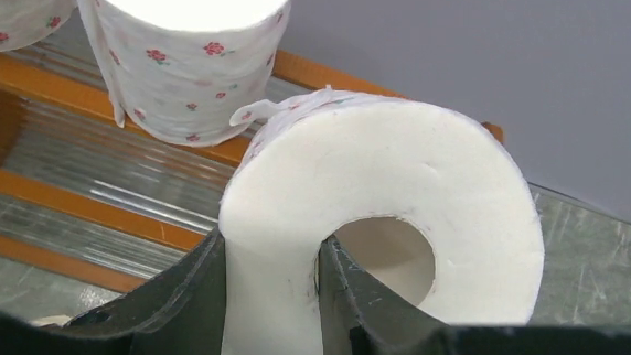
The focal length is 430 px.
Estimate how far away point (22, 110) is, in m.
0.550
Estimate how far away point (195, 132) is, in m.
0.278
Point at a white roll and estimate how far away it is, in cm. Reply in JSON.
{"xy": [183, 1], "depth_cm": 19.4}
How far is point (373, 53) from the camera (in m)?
0.535
